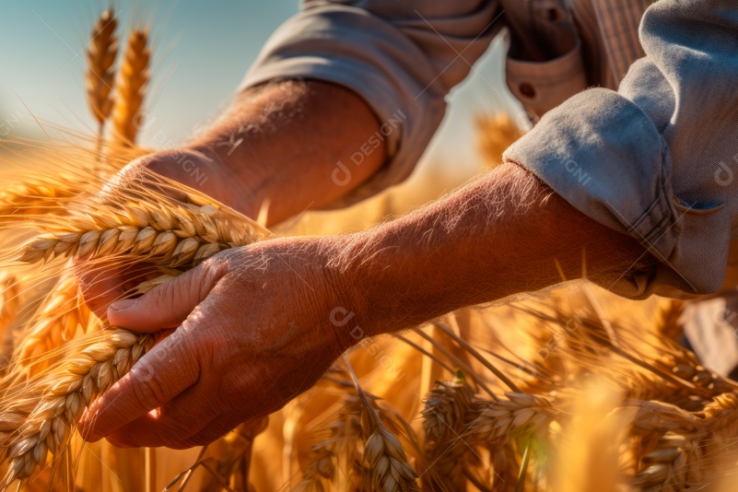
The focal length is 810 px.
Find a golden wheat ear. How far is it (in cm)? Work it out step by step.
Pixel: (101, 68)
Endpoints: (98, 137), (107, 8)
Apparent span = sqrt((107 - 98)^2 + (137 - 8)^2) = 129 px
Actual span ≈ 8.5 cm
Depth = focal length * actual span / apparent span = 810 * 8.5 / 129 = 53.4 cm
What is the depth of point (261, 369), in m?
0.318
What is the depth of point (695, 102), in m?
0.290
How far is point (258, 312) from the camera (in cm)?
31.1
